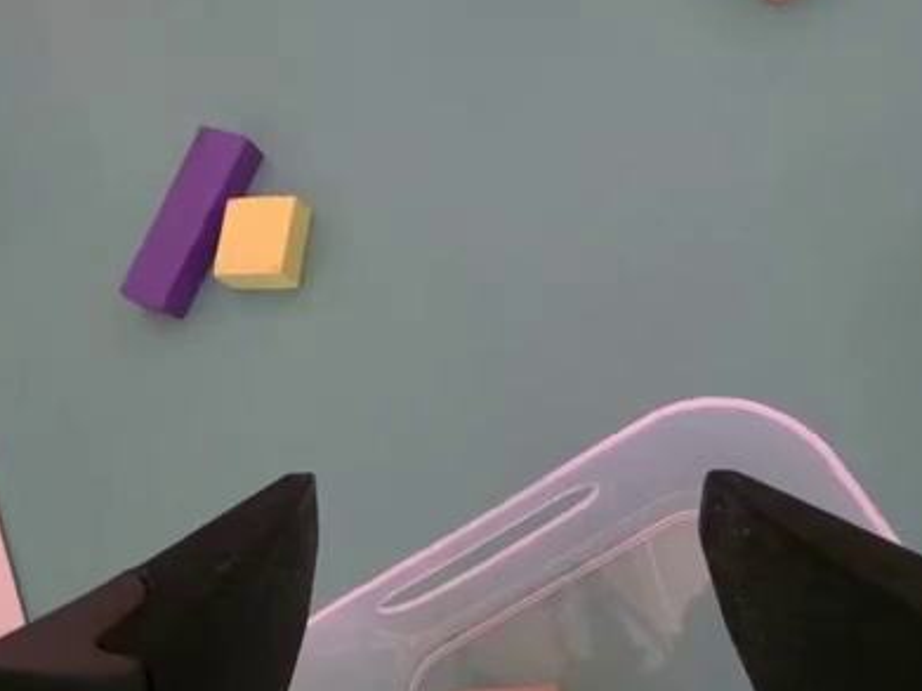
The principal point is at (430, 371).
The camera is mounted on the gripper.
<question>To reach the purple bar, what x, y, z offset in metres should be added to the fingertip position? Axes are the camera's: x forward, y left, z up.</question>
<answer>(0.187, 0.104, 0.076)</answer>
